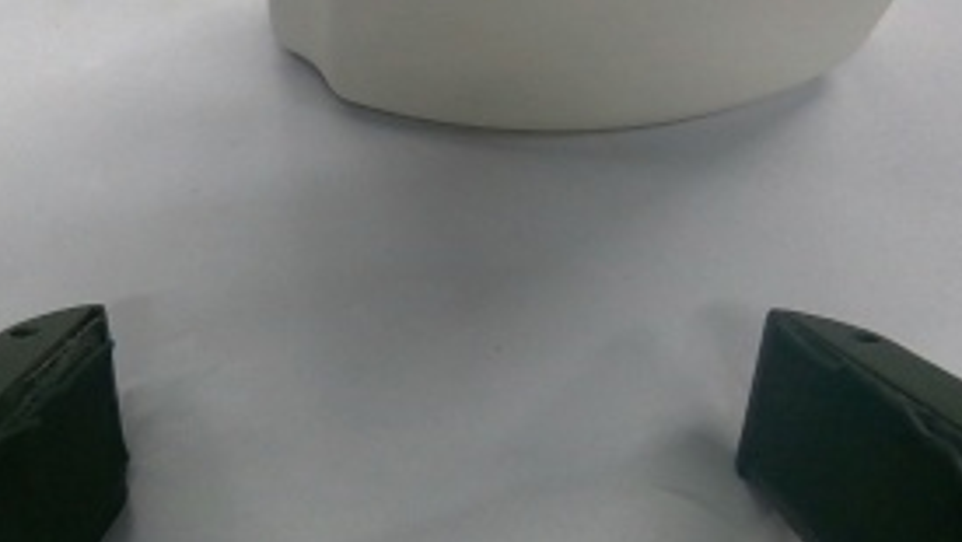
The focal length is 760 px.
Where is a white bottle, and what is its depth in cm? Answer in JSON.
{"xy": [526, 36], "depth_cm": 10.8}
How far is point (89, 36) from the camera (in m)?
0.13
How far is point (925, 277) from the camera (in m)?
0.12
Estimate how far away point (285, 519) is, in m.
0.10
